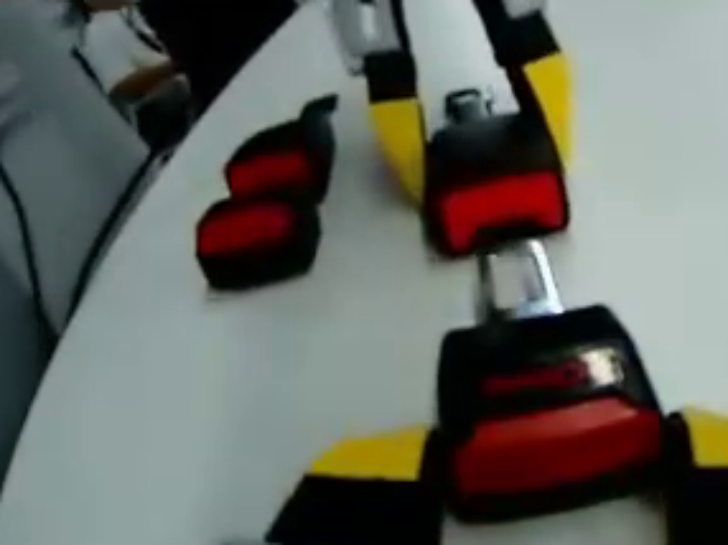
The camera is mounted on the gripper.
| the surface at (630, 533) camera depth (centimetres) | 10.5 |
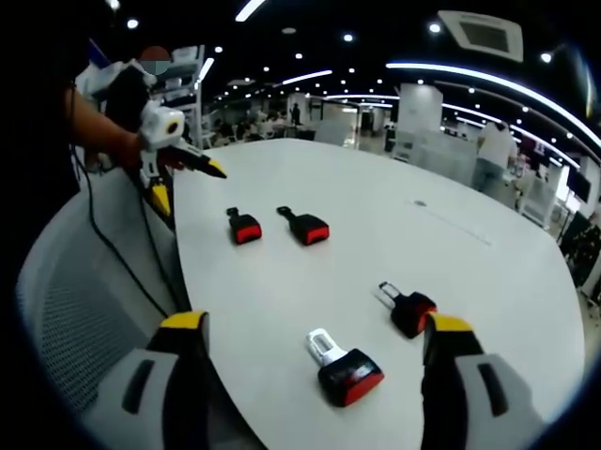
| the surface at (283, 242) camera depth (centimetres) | 35.0 |
